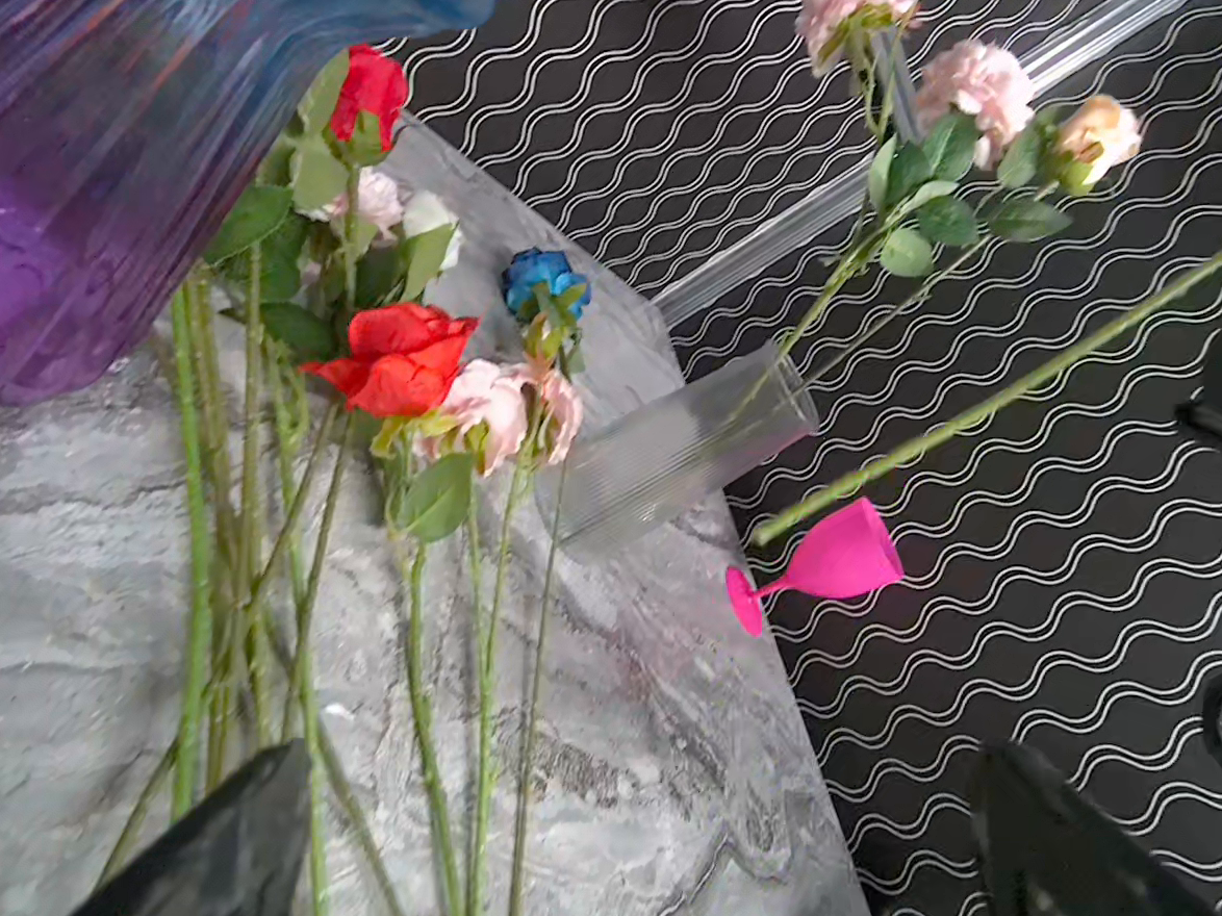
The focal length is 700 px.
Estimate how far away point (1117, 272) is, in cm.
75.5
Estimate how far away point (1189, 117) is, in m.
0.763
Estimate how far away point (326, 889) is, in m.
0.271
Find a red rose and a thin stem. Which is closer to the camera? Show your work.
Red rose: at (395, 379), depth ≈ 32.8 cm
Thin stem: at (527, 760), depth ≈ 38.9 cm
Comparison: 32.8 < 38.9
Closer: red rose
